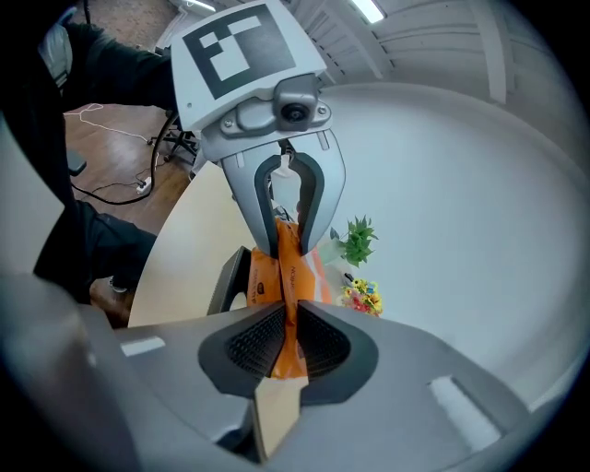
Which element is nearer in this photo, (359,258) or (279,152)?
(279,152)

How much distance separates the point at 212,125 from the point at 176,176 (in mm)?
1805

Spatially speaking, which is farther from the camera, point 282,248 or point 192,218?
point 192,218

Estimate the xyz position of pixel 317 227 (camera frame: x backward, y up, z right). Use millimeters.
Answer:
(-118, 5, 19)

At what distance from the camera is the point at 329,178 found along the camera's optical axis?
4.14 inches

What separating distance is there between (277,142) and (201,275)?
28.0 centimetres

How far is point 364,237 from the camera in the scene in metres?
0.57

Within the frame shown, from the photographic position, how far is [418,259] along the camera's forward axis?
2.136 feet

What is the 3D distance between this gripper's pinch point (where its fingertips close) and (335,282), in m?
0.59

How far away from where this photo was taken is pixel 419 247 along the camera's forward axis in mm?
667

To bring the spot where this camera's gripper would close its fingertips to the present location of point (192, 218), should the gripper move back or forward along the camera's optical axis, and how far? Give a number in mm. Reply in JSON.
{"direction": "forward", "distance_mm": 189}

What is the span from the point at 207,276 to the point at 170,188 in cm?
154.2

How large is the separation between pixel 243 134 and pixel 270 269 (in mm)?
116

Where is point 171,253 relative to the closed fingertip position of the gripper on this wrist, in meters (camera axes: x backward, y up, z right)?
(-0.114, 0.015, -0.236)

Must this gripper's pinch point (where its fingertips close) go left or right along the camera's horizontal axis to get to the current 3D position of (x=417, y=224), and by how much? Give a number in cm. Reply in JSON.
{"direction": "right", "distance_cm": 78.1}

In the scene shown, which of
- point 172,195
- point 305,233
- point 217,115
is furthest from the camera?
point 172,195

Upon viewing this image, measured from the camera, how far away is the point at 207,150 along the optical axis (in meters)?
0.09

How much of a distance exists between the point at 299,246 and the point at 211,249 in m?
0.26

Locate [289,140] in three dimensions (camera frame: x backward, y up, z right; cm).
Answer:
(-9.1, 6.9, -0.4)

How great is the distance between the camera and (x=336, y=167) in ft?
0.34

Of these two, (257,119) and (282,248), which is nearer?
(257,119)

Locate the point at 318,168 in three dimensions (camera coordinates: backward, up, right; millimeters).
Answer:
(-102, 51, 18)

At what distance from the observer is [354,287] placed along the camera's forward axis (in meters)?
0.47

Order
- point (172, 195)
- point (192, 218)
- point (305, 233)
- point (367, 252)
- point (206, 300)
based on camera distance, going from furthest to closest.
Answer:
point (172, 195) > point (367, 252) > point (192, 218) > point (206, 300) > point (305, 233)

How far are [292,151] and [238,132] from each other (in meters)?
0.04

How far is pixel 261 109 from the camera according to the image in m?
0.07

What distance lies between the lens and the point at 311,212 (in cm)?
11.5
